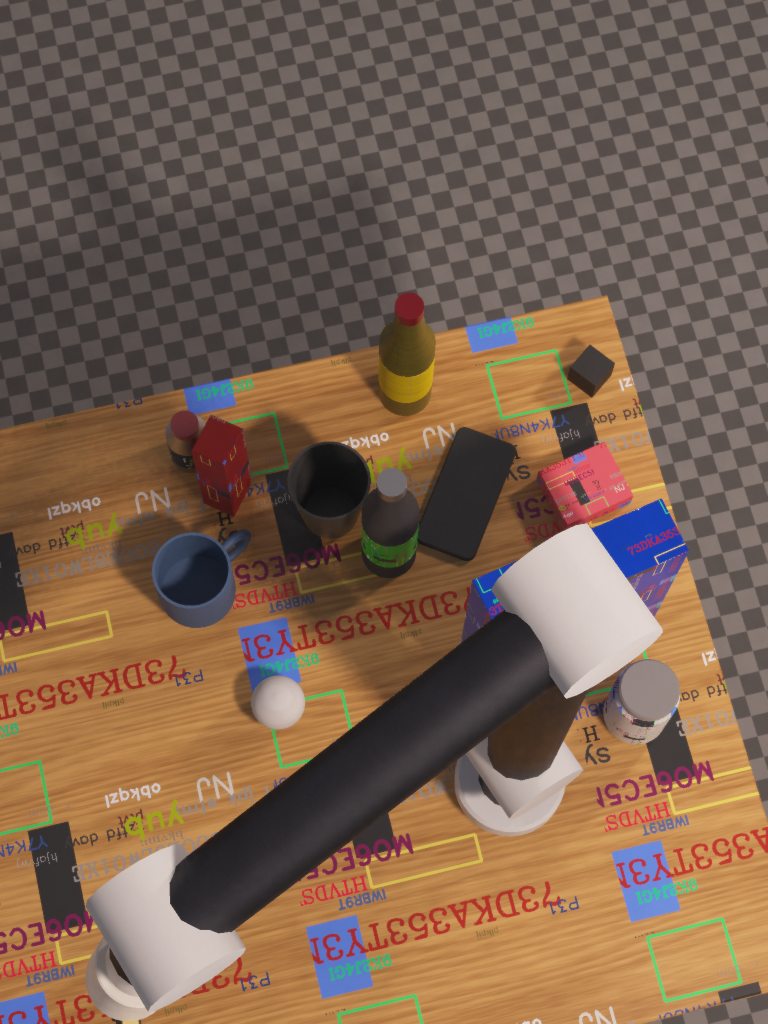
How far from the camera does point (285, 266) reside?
3.088 meters

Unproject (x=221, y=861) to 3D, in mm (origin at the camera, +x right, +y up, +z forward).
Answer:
(-123, -264, 1490)

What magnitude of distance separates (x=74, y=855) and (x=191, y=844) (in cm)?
12.2

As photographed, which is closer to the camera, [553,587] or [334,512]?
[553,587]

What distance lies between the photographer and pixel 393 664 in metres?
2.121

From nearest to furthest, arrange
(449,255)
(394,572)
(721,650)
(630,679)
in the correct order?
(630,679)
(394,572)
(721,650)
(449,255)

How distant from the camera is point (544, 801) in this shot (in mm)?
2041

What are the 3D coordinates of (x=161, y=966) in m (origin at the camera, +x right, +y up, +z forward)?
(-0.168, -0.342, 1.487)

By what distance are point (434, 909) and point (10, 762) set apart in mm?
472

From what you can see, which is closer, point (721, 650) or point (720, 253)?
point (721, 650)

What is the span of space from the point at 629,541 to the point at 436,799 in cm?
39.2

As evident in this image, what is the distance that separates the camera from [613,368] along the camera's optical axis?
7.251 ft

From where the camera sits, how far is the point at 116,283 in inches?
121.10

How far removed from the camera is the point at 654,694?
1.990m

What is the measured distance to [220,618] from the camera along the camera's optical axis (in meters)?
2.130

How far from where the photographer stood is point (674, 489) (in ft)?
9.769

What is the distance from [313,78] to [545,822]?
1555 mm
